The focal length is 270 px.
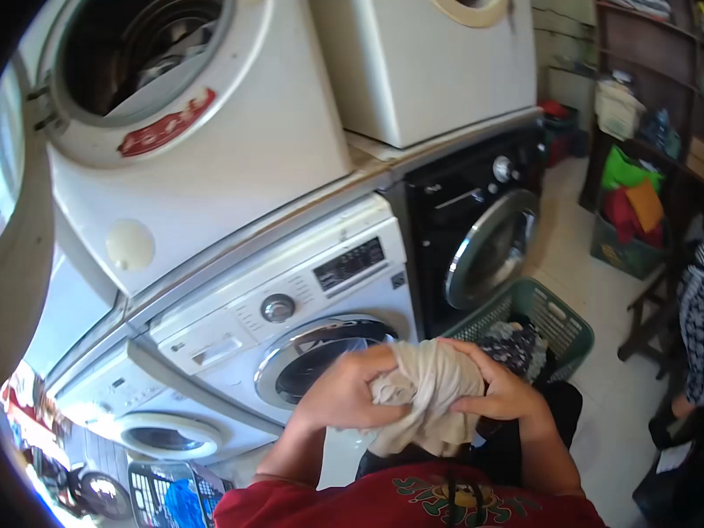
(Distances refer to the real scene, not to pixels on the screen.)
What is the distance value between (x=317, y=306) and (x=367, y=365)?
0.33 metres

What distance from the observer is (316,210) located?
1.698 ft

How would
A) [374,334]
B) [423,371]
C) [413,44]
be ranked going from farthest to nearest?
[374,334] > [413,44] > [423,371]

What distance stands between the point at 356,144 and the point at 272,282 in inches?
15.63

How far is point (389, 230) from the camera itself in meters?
0.54

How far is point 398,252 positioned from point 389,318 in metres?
0.22

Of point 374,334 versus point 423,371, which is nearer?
point 423,371

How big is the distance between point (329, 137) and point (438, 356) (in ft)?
1.32

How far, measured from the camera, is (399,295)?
2.248 feet

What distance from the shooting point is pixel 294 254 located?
51.3cm

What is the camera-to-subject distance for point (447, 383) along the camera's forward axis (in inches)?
9.56

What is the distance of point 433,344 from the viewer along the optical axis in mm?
282

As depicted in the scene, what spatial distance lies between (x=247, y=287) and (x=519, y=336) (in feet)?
3.27

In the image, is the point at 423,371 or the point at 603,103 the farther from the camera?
the point at 603,103

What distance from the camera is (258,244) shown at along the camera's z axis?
48.8 centimetres

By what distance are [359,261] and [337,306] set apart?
0.407 feet

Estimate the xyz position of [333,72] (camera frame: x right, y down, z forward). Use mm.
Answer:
(-48, -381, 446)

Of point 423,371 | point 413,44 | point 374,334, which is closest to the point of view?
point 423,371

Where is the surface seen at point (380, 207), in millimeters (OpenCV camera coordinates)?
(57, -113, 530)

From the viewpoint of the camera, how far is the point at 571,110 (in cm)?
155.1

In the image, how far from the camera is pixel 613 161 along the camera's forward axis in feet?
3.23

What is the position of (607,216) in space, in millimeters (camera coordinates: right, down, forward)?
(1328, -234, 927)
